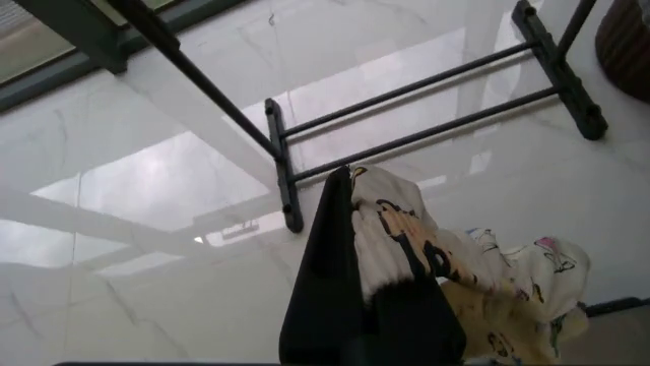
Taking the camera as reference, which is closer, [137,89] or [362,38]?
[362,38]

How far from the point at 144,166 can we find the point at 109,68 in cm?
47.8

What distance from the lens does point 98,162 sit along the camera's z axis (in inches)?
45.64

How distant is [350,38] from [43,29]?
117.9cm

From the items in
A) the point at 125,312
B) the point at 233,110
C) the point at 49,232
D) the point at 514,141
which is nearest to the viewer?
the point at 233,110

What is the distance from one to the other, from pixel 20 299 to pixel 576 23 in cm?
166.6

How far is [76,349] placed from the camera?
912 mm

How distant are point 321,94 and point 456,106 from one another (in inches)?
15.01

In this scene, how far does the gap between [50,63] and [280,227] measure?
1277 mm

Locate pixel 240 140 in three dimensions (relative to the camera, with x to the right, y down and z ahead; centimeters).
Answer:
(-24.9, -13.4, 101.5)

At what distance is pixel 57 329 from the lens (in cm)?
95.4

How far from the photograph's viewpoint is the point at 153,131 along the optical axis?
3.717ft

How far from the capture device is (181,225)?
971 mm

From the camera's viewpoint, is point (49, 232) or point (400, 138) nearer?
point (400, 138)

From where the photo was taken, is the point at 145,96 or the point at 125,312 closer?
the point at 125,312

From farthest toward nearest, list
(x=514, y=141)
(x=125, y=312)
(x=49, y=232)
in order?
(x=49, y=232) > (x=125, y=312) > (x=514, y=141)

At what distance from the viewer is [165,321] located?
2.855 ft

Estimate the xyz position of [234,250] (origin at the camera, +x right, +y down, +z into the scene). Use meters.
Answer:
(-0.236, 0.180, 0.893)

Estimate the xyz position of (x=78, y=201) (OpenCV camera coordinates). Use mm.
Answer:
(-829, 60, 1119)

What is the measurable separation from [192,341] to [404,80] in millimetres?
890

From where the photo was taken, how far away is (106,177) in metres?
1.122

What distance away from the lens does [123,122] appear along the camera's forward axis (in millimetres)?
1191

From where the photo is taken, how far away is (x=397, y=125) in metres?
0.881
